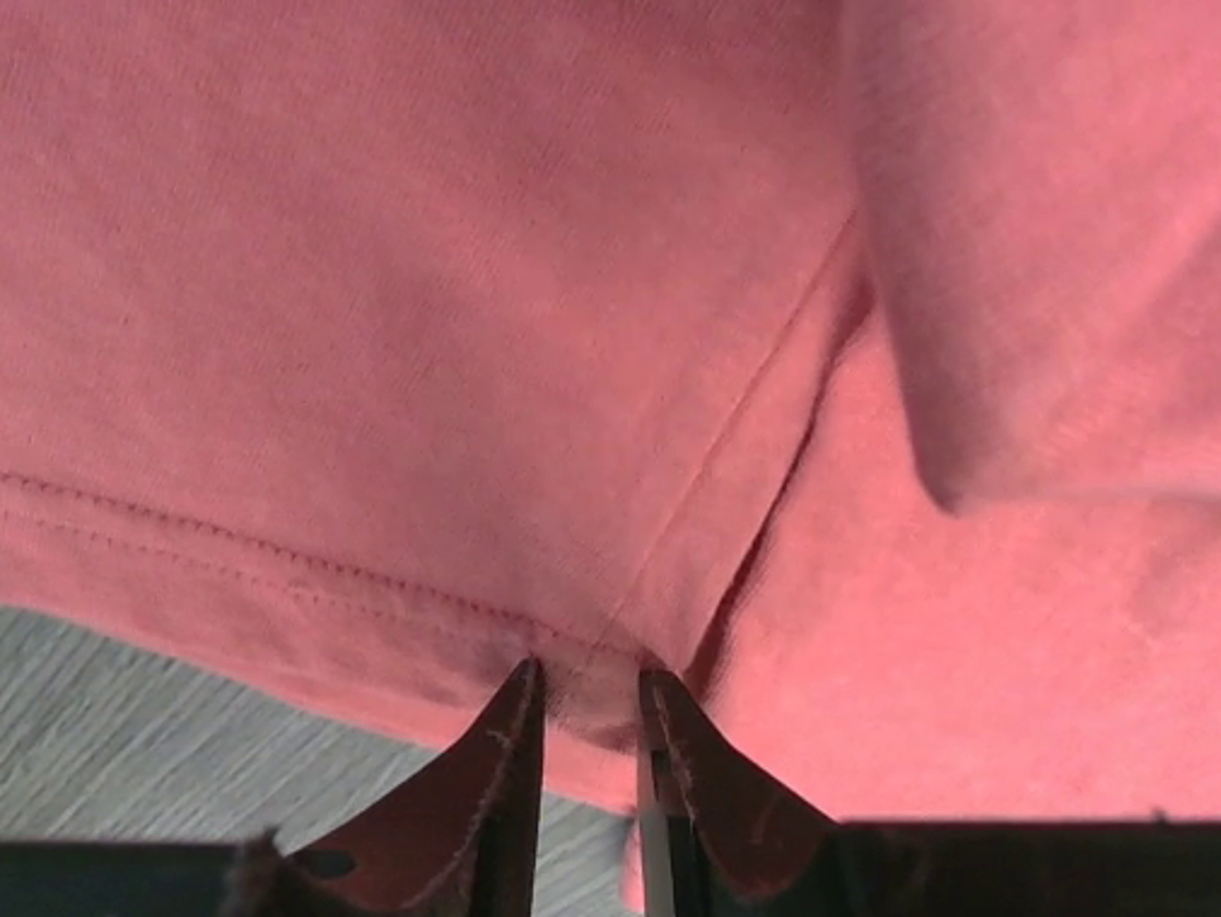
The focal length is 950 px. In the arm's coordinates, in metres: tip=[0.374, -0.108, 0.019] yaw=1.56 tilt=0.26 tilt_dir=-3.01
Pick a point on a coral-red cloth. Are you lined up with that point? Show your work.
Coral-red cloth: at (821, 404)
Spot straight below the gripper: (596, 673)
Error right in the picture ≈ 0.029 m
Error up in the picture ≈ 0.047 m
Picture right, in the arm's axes = (cos(yaw), sin(yaw)) = (cos(1.56), sin(1.56)) = (0.011, 1.000)
Picture up, in the arm's axes = (-sin(yaw), cos(yaw)) = (-1.000, 0.011)
Move = error right · picture right + error up · picture up = 0.029 · (0.011, 1.000) + 0.047 · (-1.000, 0.011) = (-0.047, 0.030) m
Target = tip + move = (0.374, -0.108) + (-0.047, 0.030) = (0.327, -0.078) m
Distance to move = √((-0.047)² + 0.030²) = 0.056 m
Lined up (within 0.02 m)? 0.056 ≥ 0.02, so no
